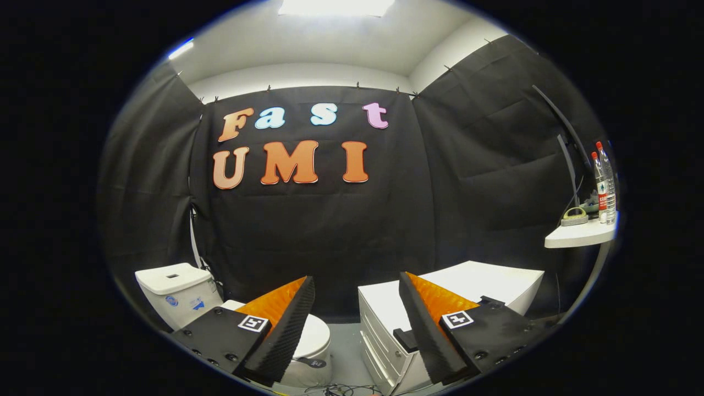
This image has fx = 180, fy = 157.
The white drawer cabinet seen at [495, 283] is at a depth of thirty-nine centimetres.
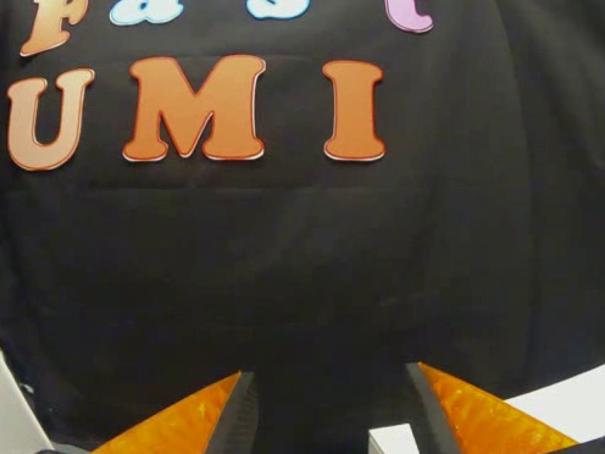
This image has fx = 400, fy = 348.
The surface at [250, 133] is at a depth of one hundred two centimetres.
